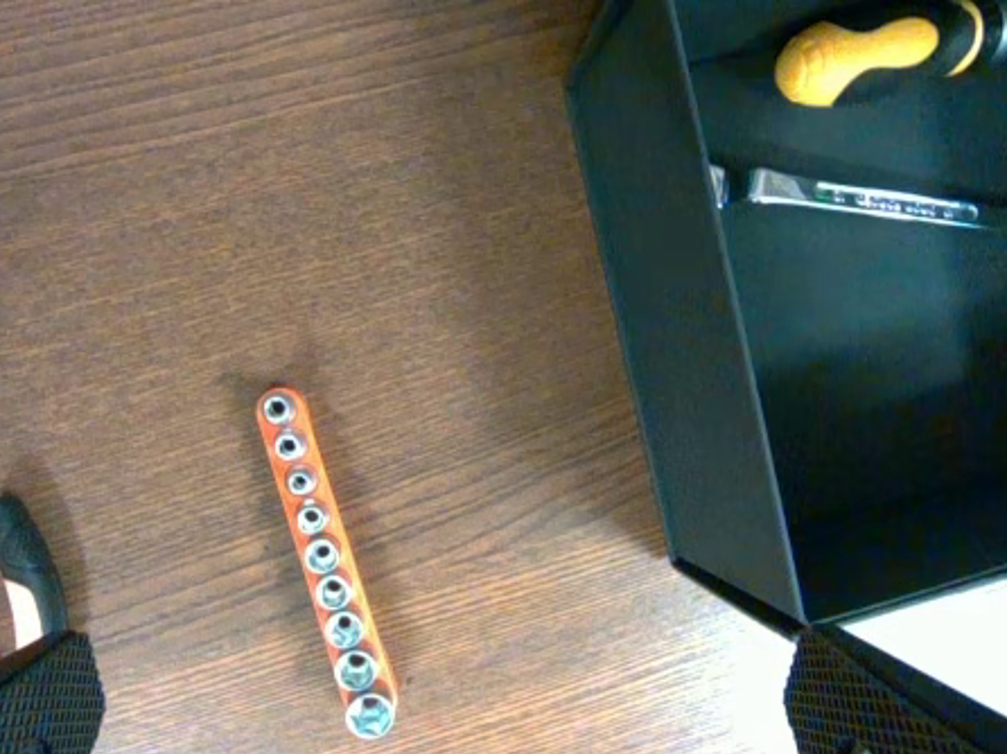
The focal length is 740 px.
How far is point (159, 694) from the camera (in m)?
0.26
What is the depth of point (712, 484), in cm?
22.2
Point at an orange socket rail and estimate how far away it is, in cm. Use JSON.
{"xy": [283, 416], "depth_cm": 24.2}
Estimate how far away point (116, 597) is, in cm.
25.5
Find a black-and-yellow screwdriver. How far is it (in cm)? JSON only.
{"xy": [931, 37], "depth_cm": 24.2}
